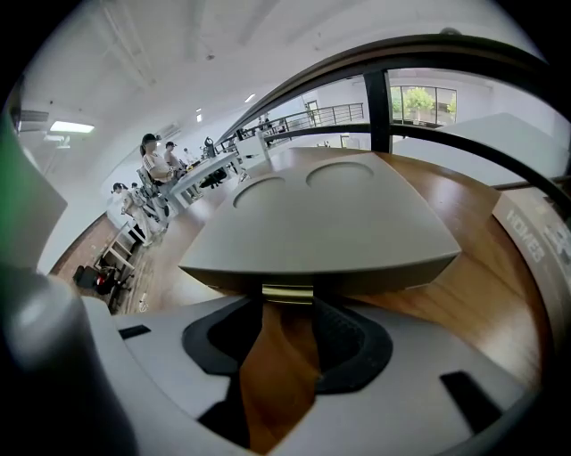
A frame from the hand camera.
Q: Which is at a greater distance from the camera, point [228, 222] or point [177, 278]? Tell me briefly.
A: Probably point [177, 278].
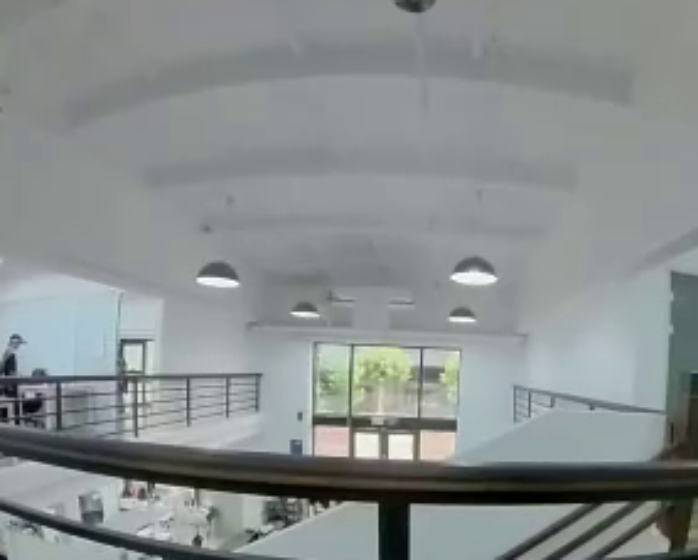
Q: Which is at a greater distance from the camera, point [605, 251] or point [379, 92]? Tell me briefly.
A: Probably point [379, 92].
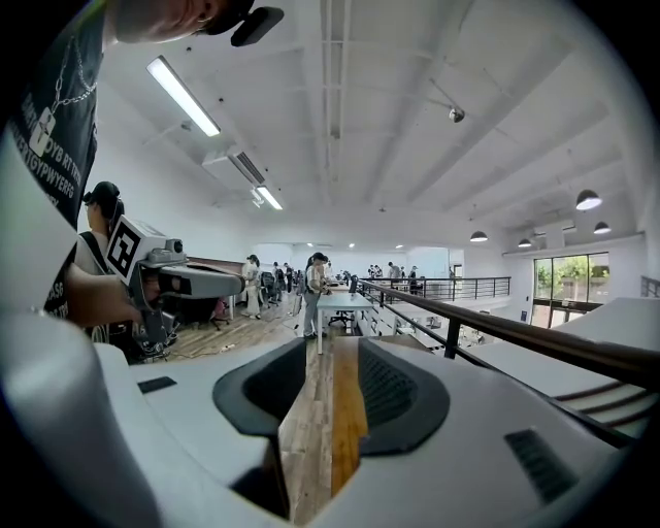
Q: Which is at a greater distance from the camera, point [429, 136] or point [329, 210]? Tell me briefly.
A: Probably point [329, 210].
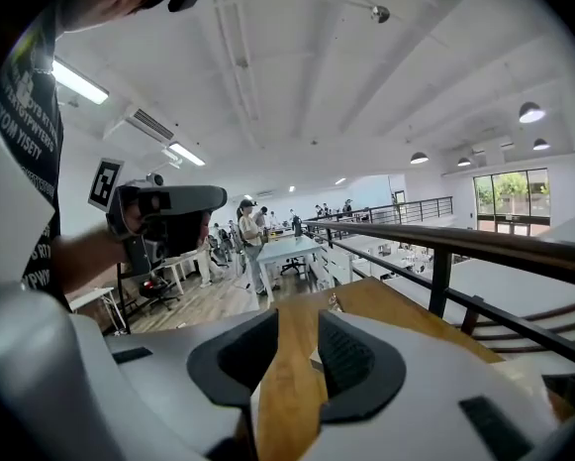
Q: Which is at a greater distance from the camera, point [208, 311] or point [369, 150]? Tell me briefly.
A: Probably point [369, 150].
